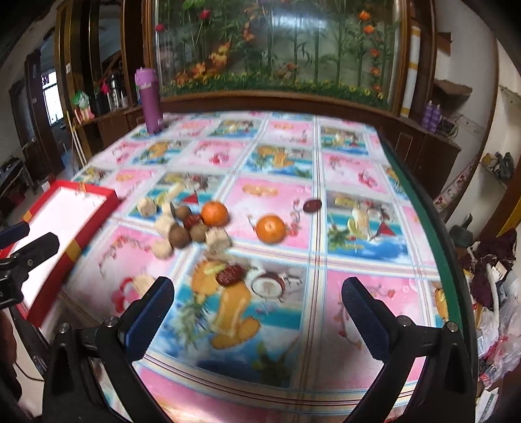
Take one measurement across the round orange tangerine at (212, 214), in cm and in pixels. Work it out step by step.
Actual span ≈ 3.6 cm
Opposite edges: (199, 214), (229, 214)
Span in the image = 229 - 199 = 30 px
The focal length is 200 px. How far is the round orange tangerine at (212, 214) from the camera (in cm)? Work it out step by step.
Depth = focal length × actual span / span in the image = 200 × 3.6 / 30 = 24.0 cm
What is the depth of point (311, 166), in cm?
35.8
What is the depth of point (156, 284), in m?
0.094
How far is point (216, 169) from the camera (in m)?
0.347
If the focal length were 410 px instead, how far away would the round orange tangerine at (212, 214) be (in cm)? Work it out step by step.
Depth = focal length × actual span / span in the image = 410 × 3.6 / 30 = 49.2 cm
